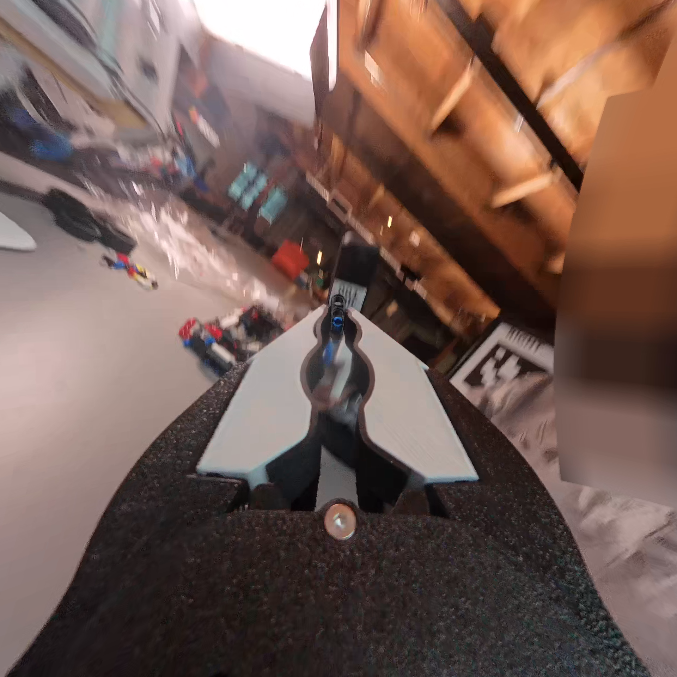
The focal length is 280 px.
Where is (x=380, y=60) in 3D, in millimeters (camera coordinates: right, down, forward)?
(511, -3369, 3442)

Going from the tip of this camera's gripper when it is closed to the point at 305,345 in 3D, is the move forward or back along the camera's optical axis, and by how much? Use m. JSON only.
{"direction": "back", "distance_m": 0.047}

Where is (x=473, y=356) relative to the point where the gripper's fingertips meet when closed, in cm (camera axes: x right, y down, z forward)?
(38.7, 6.6, 66.3)

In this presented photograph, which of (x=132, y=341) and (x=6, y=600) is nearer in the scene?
(x=6, y=600)

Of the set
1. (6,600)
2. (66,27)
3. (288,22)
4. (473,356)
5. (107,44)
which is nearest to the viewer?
(6,600)

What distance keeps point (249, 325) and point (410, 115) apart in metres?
4.344

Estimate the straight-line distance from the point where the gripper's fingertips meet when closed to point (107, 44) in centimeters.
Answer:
29.0

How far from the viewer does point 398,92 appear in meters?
3.517

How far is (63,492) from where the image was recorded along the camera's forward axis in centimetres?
14.0

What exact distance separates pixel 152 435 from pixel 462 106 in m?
4.412

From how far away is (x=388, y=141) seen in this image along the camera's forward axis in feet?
12.728

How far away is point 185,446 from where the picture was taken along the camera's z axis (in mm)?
69

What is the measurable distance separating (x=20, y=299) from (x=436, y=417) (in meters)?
0.303

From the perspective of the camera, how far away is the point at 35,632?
10.1cm

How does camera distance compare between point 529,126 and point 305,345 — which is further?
point 529,126

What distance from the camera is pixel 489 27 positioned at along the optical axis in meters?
2.307

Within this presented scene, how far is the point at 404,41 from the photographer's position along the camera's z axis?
309.3 centimetres

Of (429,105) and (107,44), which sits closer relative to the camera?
(107,44)

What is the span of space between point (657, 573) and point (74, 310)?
466 mm

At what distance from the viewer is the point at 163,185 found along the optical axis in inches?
24.12

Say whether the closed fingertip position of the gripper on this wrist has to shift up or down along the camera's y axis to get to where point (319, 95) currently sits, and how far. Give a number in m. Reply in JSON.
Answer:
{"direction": "up", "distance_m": 0.424}

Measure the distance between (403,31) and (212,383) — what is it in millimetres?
4363

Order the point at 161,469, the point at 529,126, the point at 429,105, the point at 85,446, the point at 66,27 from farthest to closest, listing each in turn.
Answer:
the point at 429,105 > the point at 529,126 > the point at 66,27 > the point at 85,446 > the point at 161,469

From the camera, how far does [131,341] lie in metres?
0.269

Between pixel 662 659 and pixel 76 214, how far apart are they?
0.658 metres

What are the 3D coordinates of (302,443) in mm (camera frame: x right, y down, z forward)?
(-9, 26, 70)

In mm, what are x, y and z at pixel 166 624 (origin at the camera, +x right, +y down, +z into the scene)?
(-24, 41, 40)
